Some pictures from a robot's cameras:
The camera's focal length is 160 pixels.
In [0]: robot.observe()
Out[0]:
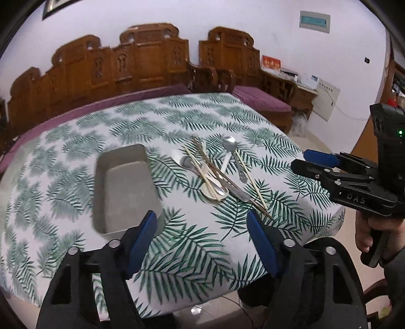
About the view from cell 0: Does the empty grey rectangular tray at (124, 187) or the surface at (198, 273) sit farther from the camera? The empty grey rectangular tray at (124, 187).
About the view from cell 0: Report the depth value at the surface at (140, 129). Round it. 19 inches.
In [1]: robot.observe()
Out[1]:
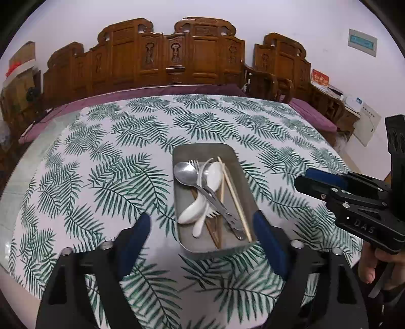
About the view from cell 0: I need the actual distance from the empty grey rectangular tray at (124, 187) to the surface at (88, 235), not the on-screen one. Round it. 5 inches.
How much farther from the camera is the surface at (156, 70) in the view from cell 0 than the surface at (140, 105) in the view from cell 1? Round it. 21 inches.
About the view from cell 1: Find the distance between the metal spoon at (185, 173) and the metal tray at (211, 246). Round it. 5 inches.
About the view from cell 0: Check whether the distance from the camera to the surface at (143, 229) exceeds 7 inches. Nope.
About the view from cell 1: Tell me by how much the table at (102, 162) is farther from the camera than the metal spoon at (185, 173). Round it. 2 inches.
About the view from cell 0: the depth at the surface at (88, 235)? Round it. 9 inches.
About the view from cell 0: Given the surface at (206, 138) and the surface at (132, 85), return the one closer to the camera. The surface at (206, 138).
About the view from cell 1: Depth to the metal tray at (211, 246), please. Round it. 9 inches.
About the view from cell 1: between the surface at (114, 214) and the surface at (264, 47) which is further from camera The surface at (264, 47).
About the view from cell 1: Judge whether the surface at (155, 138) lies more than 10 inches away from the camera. Yep.
